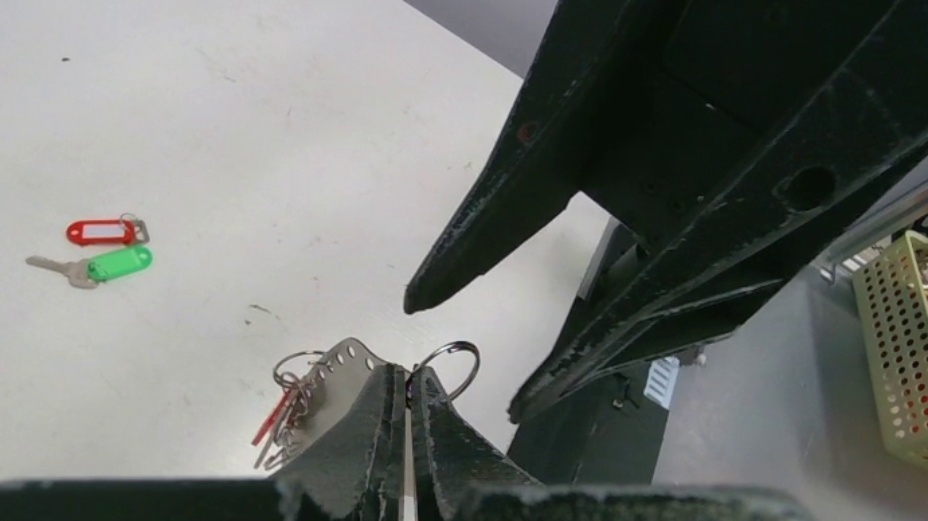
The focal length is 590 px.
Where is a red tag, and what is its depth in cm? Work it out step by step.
Pixel: (89, 232)
Edge pixels: (66, 233), (134, 231)
Size in pixels = √((134 − 66)² + (233 − 231)²) = 68 px
Actual size ≈ 5.0 cm
Depth = focal length × actual size / size in pixels = 590 × 5.0 / 68 = 43.4 cm
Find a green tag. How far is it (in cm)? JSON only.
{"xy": [117, 263], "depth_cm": 44.5}
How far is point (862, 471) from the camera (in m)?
0.598
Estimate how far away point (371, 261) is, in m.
0.529
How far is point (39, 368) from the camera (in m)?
0.394
